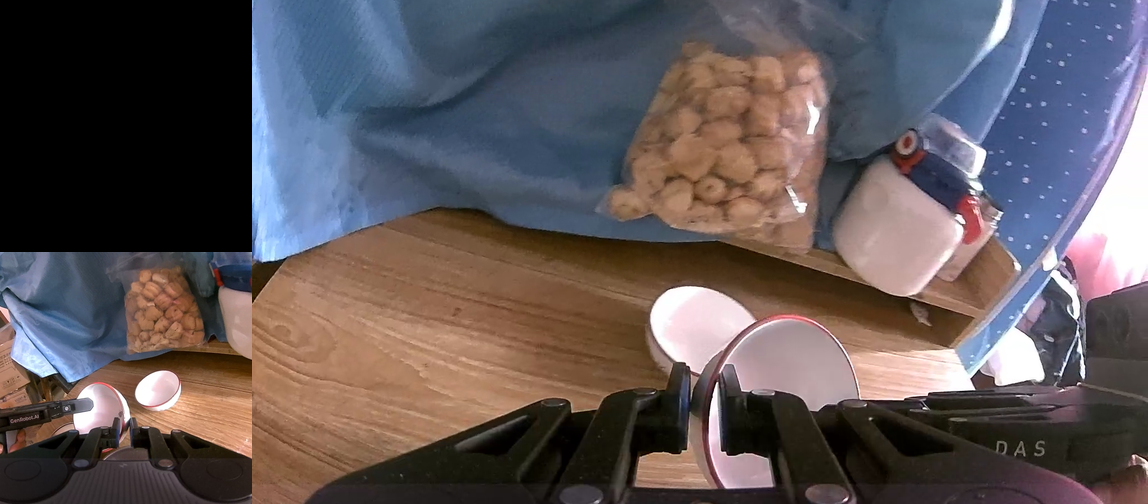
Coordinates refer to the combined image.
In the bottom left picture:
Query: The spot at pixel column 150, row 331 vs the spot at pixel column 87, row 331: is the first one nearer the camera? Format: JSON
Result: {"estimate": true}
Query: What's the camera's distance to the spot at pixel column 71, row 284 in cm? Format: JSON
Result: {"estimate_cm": 28.8}
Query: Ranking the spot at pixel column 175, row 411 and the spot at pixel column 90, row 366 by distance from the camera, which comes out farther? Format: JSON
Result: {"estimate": "spot at pixel column 90, row 366"}
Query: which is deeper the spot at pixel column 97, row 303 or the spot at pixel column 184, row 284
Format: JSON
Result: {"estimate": "spot at pixel column 97, row 303"}
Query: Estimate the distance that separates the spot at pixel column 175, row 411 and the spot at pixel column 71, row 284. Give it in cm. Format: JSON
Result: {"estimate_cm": 37.6}
